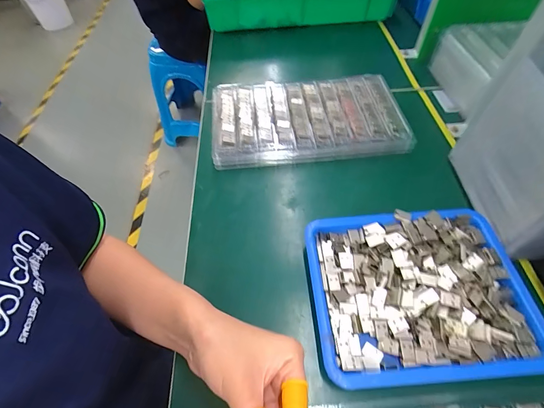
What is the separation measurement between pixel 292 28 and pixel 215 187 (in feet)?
1.543

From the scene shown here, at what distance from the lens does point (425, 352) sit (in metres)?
0.279

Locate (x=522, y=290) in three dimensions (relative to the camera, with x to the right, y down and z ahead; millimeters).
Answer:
(258, 89, 307)

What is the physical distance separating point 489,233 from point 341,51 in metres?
0.479

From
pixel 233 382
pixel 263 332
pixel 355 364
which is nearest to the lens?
pixel 233 382

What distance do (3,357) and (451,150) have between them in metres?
0.509

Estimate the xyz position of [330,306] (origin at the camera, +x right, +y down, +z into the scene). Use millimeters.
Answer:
(62, 108, 313)

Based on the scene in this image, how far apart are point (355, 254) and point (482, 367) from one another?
147mm

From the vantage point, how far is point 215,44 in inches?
28.05

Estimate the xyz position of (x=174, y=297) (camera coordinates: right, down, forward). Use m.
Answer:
(-0.087, 0.082, 0.263)

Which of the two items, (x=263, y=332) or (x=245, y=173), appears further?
(x=245, y=173)

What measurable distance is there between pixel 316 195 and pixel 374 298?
0.157m

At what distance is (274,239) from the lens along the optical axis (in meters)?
0.376

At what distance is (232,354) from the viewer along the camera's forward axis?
21.3 centimetres

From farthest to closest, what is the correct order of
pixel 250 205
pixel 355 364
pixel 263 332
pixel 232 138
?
pixel 232 138
pixel 250 205
pixel 355 364
pixel 263 332

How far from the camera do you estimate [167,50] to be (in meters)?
1.182

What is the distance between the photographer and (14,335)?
0.172 metres

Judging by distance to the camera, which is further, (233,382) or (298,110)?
(298,110)

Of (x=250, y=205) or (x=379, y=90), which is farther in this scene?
(x=379, y=90)

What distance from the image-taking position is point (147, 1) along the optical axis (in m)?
0.996

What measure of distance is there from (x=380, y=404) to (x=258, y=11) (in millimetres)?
757

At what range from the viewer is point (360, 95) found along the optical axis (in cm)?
49.4

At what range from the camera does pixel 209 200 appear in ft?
1.347
